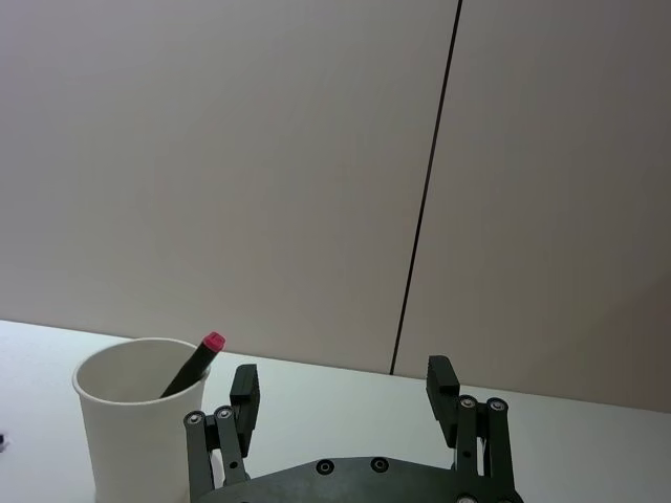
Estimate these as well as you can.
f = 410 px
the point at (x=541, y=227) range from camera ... 47.4 cm
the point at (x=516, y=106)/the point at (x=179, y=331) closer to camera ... the point at (x=516, y=106)
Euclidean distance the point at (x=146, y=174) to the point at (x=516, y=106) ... 42.2 cm
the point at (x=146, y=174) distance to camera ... 48.3 cm
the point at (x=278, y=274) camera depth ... 51.0 cm
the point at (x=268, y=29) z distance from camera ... 43.1 cm
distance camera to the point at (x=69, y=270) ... 52.0 cm
